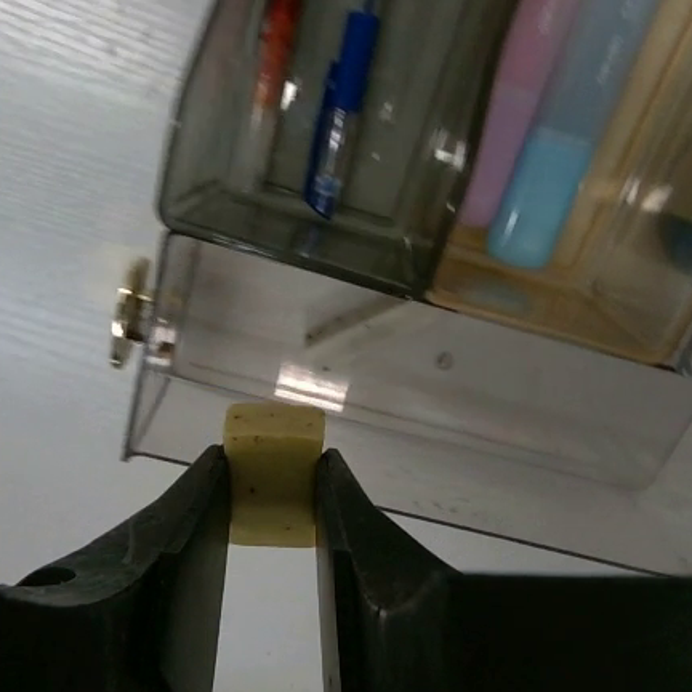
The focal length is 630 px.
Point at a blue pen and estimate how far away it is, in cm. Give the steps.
Location: (345, 84)
Opposite edges: (322, 104), (359, 111)
Apparent size = sqrt((359 - 322)^2 + (111 - 104)^2) = 38 px
Real size: about 1.3 cm
Depth = focal length * real size / apparent size = 630 * 1.3 / 38 = 21.6 cm
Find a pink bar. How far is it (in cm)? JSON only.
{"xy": [510, 132], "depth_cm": 20.5}
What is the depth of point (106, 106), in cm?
22.1
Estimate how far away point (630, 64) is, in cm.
19.7
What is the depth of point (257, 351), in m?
0.259
